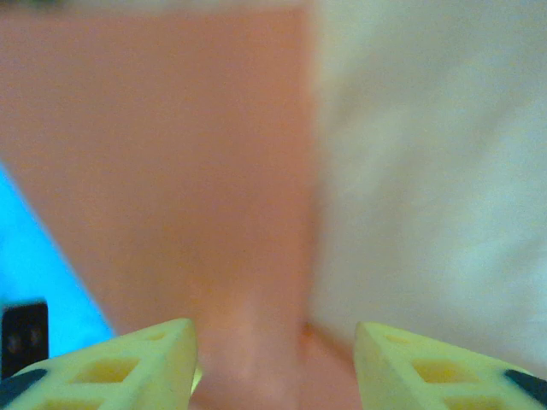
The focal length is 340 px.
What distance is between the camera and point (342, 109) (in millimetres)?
170

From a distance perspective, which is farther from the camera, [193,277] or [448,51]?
[193,277]

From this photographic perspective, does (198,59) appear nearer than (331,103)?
No

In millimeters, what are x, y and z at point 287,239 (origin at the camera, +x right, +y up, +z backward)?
(9, -20, -209)

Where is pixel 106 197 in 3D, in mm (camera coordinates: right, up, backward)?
(-134, 8, -268)

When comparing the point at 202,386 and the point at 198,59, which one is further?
the point at 202,386

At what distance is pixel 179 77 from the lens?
0.668ft

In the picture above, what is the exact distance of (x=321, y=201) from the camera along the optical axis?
0.628 feet

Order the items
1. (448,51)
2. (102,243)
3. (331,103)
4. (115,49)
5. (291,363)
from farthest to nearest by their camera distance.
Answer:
1. (102,243)
2. (291,363)
3. (115,49)
4. (331,103)
5. (448,51)

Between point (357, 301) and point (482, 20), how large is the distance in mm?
153

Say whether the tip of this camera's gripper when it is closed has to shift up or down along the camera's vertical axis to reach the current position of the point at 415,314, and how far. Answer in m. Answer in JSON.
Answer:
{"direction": "down", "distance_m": 0.025}

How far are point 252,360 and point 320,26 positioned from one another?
0.231 meters

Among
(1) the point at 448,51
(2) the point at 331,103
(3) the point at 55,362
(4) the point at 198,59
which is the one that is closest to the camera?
(3) the point at 55,362

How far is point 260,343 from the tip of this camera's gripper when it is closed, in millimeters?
170

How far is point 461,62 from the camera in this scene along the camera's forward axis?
0.143 meters

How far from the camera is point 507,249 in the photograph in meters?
0.159

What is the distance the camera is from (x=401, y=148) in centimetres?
16.4

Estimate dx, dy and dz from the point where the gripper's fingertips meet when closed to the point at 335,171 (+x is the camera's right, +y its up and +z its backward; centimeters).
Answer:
(3.3, 5.6, -8.9)

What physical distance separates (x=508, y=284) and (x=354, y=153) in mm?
100

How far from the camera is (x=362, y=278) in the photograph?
0.197m

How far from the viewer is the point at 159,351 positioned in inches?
2.82

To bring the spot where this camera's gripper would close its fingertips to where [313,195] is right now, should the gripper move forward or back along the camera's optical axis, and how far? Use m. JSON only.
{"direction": "forward", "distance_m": 0.099}

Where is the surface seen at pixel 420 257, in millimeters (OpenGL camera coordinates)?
(78, -26, -178)

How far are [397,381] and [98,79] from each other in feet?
0.826

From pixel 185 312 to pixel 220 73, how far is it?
0.612ft

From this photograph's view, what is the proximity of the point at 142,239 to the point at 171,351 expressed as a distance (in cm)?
20.9

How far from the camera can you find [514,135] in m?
0.143
